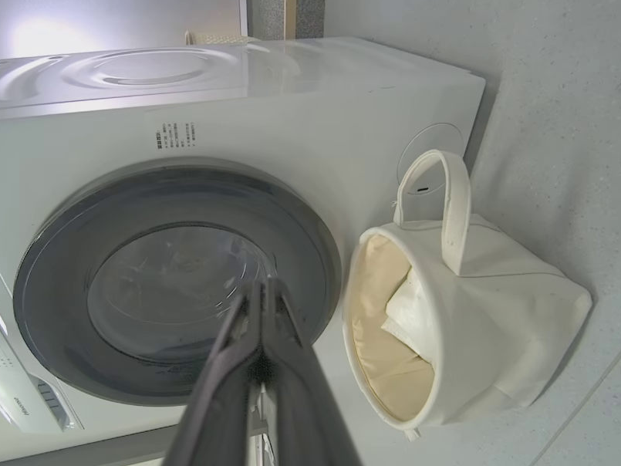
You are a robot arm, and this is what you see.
The spot at pixel [118, 31] sits 105.6 centimeters from the camera.
The spot at pixel [167, 231] sits 47.4 centimeters from the camera.
The spot at pixel [140, 394] sits 56.3 centimeters from the camera.
The spot at pixel [590, 45] sits 36.9 centimeters from the camera.
The spot at pixel [46, 124] sits 35.0 centimeters from the camera.
The spot at pixel [24, 196] sits 37.0 centimeters from the camera.
The z-distance from the camera to the spot at pixel [205, 157] is 42.1 centimeters.
